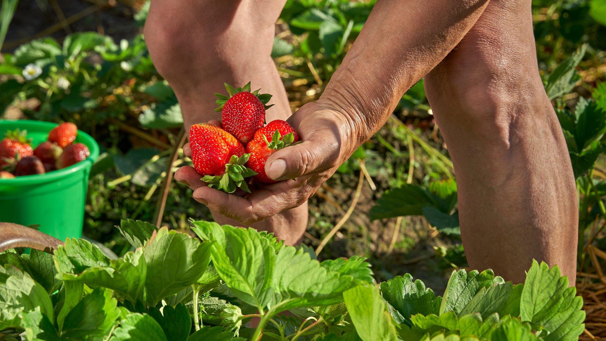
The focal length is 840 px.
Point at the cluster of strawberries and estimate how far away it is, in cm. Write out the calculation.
Position in the image: (234, 138)
Edges: (208, 185), (270, 95)
Span in pixels = √((270 - 208)² + (185 - 95)²) = 109 px
Physical span ≈ 8.5 cm
Distance = focal length × physical span / span in pixels = 840 × 8.5 / 109 = 65.5 cm
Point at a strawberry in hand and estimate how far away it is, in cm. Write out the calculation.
Position in the image: (218, 158)
Edges: (194, 124), (248, 192)
Span in pixels = √((248 - 194)² + (192 - 124)²) = 87 px
Physical span ≈ 6.7 cm
Distance = focal length × physical span / span in pixels = 840 × 6.7 / 87 = 64.7 cm
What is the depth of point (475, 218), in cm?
73.3
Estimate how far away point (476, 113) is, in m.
0.695
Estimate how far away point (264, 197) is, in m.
0.645
